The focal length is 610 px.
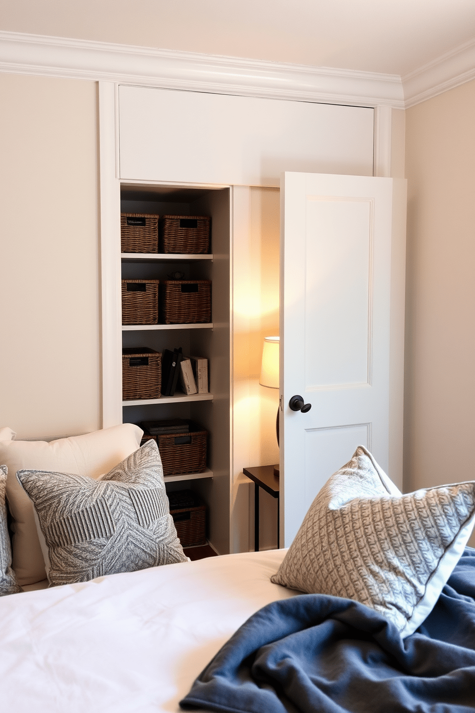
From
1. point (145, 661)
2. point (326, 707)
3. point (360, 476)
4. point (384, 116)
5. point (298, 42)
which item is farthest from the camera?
point (384, 116)

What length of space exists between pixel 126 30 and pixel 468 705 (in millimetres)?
2502

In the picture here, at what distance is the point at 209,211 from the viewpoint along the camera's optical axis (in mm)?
3420

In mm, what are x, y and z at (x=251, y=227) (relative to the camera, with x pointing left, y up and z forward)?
(-67, 627, 2982)

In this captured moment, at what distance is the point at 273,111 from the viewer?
9.49 ft

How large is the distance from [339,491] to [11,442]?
1241 millimetres

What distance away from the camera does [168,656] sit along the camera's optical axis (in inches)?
53.6

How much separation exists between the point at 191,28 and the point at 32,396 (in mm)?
1651

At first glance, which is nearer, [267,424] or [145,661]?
[145,661]

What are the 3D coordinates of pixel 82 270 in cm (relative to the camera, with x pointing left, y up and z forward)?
(69, 38, 271)

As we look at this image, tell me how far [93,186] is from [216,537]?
6.52 feet

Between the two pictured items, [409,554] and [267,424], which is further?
[267,424]

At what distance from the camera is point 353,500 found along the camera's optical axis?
165 centimetres

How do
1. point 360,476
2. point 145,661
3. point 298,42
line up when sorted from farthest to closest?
point 298,42 → point 360,476 → point 145,661

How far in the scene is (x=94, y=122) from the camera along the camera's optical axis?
266 cm

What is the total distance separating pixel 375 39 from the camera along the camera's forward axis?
251 cm

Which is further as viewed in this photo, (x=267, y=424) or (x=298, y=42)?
(x=267, y=424)

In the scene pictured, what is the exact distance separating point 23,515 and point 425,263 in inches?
84.0

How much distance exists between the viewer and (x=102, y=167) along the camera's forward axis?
2.68m

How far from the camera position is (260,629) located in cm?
132

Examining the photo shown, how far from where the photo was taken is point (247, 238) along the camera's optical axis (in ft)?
9.77

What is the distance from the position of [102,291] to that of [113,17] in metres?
1.08

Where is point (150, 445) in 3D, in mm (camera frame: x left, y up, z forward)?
(320, -327, 2250)
